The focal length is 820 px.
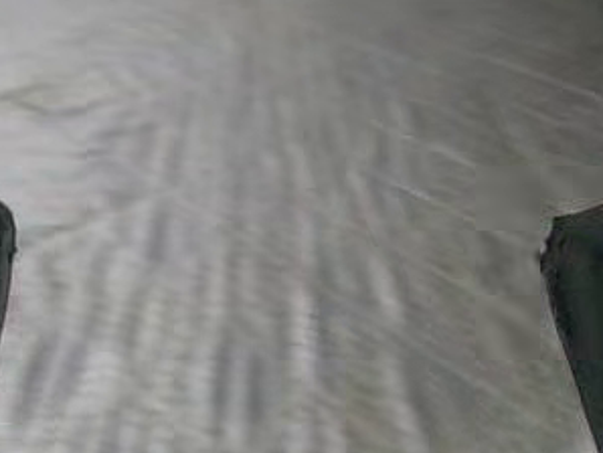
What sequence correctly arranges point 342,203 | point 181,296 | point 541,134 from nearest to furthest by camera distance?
point 181,296 → point 342,203 → point 541,134

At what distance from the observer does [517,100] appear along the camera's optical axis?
101.9 cm

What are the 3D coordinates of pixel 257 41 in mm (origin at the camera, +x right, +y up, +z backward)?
(-60, 251, -1112)

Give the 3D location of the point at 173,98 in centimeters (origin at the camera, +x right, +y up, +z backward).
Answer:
(-15.2, 15.1, -95.7)

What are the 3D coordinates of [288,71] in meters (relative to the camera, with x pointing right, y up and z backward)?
(-0.018, 0.195, -1.039)

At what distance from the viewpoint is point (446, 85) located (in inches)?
40.82

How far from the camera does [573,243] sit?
0.100 meters

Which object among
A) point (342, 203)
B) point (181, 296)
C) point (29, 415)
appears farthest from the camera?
point (342, 203)

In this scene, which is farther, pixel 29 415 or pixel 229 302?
pixel 229 302

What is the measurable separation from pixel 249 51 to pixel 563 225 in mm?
1013

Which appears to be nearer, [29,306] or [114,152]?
[29,306]

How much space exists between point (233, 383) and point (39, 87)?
520mm

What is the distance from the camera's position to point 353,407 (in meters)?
0.594

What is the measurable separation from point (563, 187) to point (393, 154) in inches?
6.77

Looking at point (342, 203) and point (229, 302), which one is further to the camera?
point (342, 203)

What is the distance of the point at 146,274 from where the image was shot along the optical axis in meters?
0.691

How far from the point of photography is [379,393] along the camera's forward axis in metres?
0.608

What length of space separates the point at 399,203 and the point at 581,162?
225mm

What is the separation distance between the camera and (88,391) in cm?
57.9

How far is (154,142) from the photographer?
87.0 centimetres

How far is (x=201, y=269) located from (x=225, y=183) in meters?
0.140

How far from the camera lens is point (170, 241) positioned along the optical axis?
732 mm

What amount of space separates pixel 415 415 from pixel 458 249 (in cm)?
21.0
